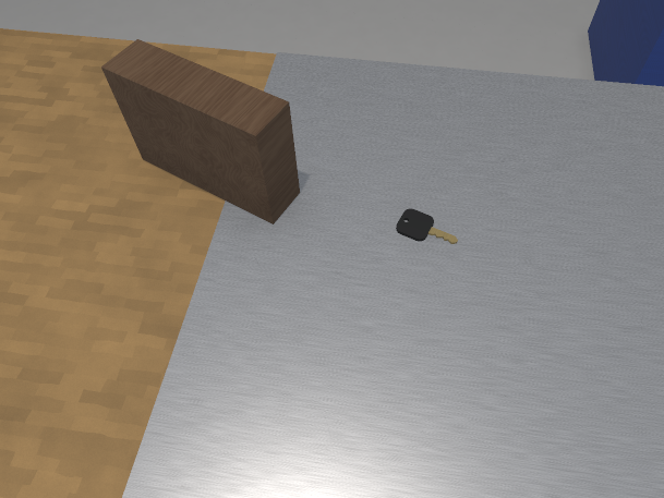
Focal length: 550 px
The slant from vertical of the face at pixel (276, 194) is 0°.
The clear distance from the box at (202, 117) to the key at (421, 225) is 0.079 m.
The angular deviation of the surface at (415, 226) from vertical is 90°.
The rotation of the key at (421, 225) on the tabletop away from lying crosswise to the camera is 29°.
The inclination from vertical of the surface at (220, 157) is 0°.
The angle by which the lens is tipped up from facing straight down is 35°.
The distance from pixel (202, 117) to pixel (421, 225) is 0.169 m.
